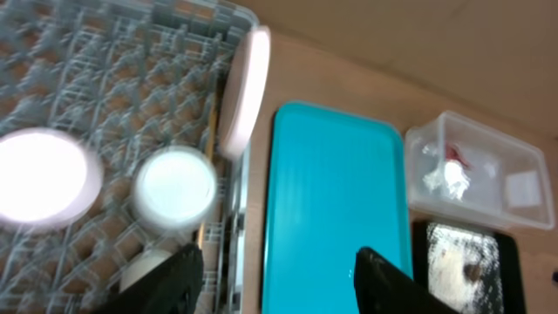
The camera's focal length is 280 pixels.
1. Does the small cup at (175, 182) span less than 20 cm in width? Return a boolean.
true
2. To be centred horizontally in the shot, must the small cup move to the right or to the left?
right
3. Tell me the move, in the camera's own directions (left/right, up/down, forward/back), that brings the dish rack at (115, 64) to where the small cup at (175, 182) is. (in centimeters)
right: 13.2 cm; down: 18.0 cm; back: 9.4 cm
